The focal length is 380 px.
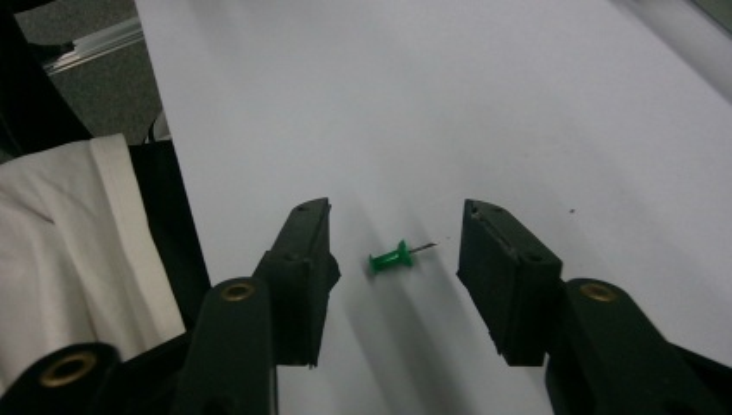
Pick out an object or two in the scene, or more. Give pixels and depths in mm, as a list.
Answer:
- small green plastic pushpin [392, 258]: 122 mm
- smooth white worktop [484, 104]: 144 mm

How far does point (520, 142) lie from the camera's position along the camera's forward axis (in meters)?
0.14

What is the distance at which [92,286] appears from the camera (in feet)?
0.58

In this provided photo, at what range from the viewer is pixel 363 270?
126 mm

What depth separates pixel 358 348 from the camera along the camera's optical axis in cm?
11.7

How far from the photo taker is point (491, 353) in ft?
0.37

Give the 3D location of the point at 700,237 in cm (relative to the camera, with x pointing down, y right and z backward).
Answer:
(1.0, 10.5, -11.7)

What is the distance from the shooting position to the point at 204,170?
0.15 m

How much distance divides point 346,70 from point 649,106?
116 mm

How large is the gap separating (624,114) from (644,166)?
2.1 centimetres

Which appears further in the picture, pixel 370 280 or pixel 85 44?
pixel 85 44

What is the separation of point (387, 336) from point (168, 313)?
12.3 centimetres

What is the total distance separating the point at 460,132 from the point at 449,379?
0.279 ft

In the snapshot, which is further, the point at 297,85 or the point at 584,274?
the point at 297,85

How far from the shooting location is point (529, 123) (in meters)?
0.14

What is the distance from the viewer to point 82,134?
0.32m

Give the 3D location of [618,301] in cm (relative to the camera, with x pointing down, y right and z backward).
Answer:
(1.6, 4.2, -6.1)

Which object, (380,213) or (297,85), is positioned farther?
(297,85)
